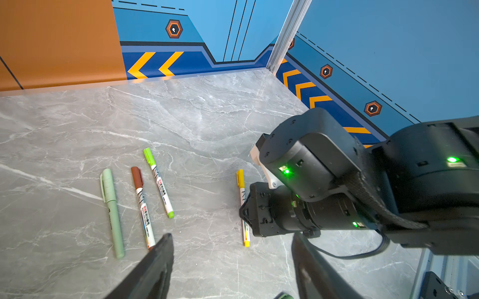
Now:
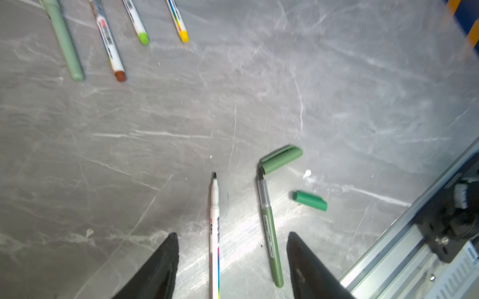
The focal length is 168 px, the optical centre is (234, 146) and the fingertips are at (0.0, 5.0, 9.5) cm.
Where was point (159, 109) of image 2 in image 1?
[178, 274]
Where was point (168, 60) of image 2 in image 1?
[186, 227]
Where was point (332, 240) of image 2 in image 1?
out of view
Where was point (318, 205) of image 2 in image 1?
out of view
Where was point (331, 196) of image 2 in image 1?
out of view
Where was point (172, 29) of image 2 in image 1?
[190, 202]
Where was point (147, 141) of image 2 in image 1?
out of view
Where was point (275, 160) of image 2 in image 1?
out of view
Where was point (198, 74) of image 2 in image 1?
[208, 236]
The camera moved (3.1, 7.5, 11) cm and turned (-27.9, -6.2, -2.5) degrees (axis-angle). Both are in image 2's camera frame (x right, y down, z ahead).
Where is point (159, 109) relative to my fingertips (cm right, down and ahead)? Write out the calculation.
Match in image 1: (178, 274)
Lens distortion: small, but non-square pixels can throw off triangulation
Estimated depth ≈ 19.1 cm
Right of the camera ≈ -8.5 cm
Down from the camera ≈ -4.0 cm
Offset = (right, down, depth) − fingertips = (-8.5, -4.0, 19.1) − (0.0, 5.0, 9.5) = (-8.5, -9.0, 9.6) cm
Between the fingers? no
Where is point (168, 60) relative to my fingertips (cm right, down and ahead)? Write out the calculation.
Match in image 1: (186, 227)
Lens distortion: small, but non-square pixels can throw off triangulation
Estimated depth ≈ 20.3 cm
Right of the camera ≈ -8.0 cm
Down from the camera ≈ -9.8 cm
Offset = (right, down, depth) − fingertips = (-8.0, -9.8, 20.3) − (0.0, 5.0, 9.5) = (-8.0, -14.8, 10.8) cm
Between the fingers? no
